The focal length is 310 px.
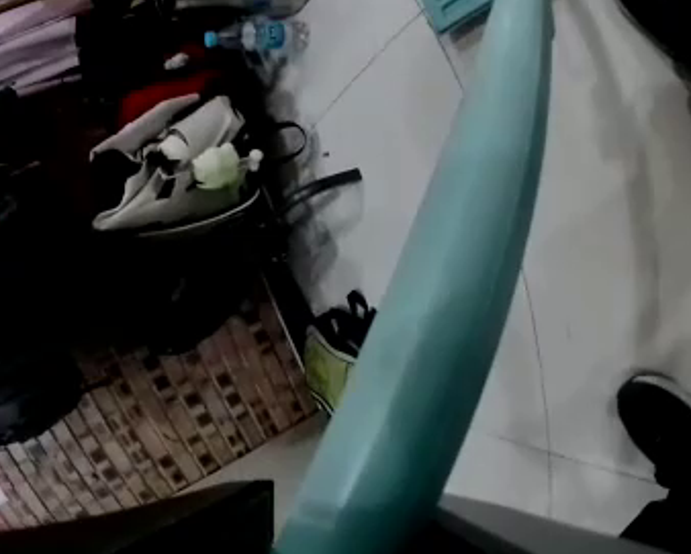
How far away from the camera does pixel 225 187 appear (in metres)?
0.653

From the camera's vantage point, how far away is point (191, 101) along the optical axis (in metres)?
0.596

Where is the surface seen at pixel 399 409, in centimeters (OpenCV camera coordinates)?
(1.3, 3.1, 6.8)

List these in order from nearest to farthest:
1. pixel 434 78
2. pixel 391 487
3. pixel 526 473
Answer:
pixel 391 487 → pixel 434 78 → pixel 526 473

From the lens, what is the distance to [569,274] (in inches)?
15.31

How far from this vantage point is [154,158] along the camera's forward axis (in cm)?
55.0

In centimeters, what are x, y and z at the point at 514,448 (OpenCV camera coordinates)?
(36.3, 34.4, 54.2)

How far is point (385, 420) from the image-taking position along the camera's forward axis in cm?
6.7

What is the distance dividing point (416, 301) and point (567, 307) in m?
0.443

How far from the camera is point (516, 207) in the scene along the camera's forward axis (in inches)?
3.50

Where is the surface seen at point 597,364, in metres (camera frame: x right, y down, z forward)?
(0.376, 0.113, 0.378)

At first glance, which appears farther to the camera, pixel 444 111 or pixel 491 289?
pixel 444 111

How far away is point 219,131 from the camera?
0.592m

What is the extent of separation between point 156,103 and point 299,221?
48.6cm

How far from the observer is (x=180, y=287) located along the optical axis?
561mm

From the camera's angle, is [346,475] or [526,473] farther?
[526,473]

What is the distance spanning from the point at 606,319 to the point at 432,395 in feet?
1.458

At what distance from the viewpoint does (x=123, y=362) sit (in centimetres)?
75.0

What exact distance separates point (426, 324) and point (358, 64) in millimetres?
617

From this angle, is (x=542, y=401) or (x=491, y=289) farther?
(x=542, y=401)

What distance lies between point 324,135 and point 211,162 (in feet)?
0.852

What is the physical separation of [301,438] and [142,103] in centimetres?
105.2

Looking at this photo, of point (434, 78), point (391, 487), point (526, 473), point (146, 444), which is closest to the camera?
point (391, 487)
